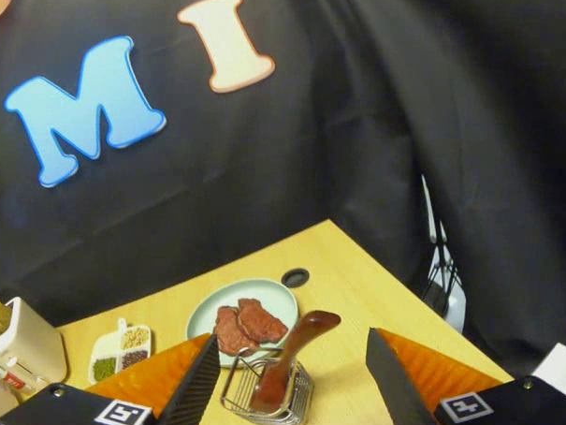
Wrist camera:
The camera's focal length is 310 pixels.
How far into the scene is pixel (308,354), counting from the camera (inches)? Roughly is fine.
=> 16 in
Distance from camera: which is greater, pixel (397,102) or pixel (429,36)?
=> Pixel (397,102)
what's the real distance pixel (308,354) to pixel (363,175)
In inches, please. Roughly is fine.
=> 21 in
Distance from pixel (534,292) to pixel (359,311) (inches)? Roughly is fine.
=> 19 in
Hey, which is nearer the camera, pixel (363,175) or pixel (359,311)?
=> Pixel (359,311)
